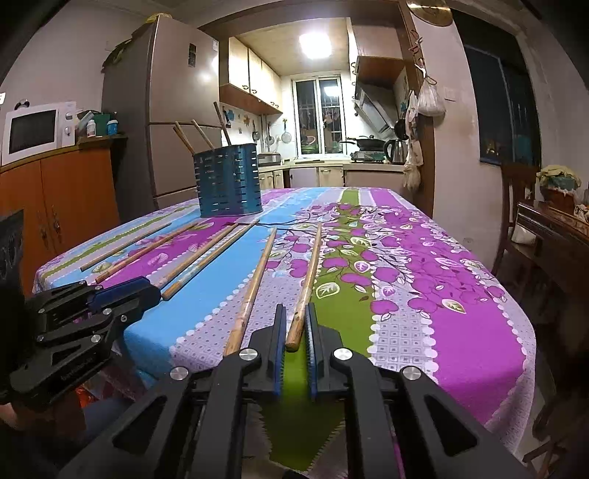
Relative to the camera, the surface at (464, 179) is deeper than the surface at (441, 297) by nine hundred forty millimetres.
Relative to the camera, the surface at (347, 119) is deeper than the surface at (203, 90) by two thousand nine millimetres.
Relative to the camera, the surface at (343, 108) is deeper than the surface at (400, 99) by one thousand four hundred forty-six millimetres.
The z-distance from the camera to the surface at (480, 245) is one thousand one hundred eighty-nine millimetres.
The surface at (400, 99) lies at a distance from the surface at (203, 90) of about one thousand six hundred thirty-four millimetres.
